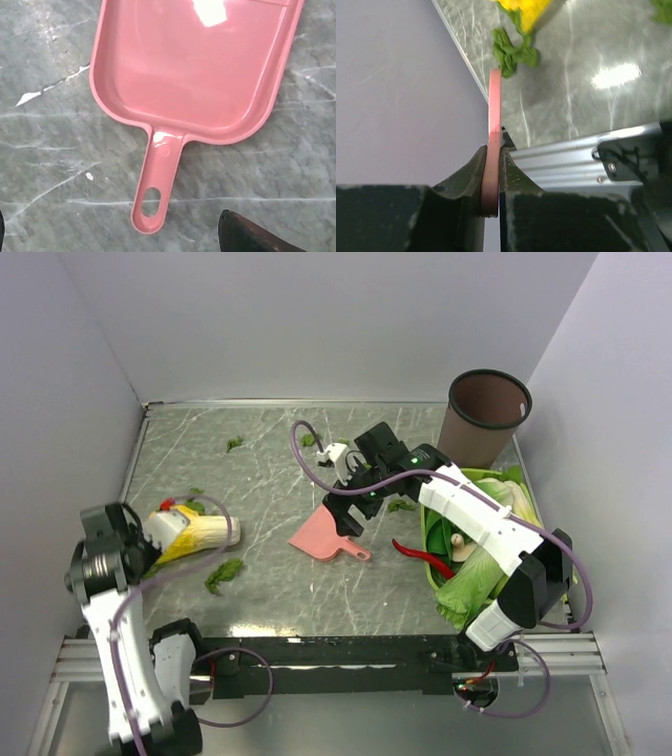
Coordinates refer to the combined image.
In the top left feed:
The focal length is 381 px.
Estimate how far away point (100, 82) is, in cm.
30.2
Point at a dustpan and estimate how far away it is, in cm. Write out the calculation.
Pixel: (197, 59)
Edge pixels: (90, 83), (267, 117)
Span in pixels = √((267 - 90)² + (117 - 83)²) = 180 px
Actual span ≈ 13.4 cm
Depth = focal length × actual span / span in pixels = 381 × 13.4 / 180 = 28.4 cm
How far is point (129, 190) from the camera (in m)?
0.337
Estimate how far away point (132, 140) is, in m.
0.325
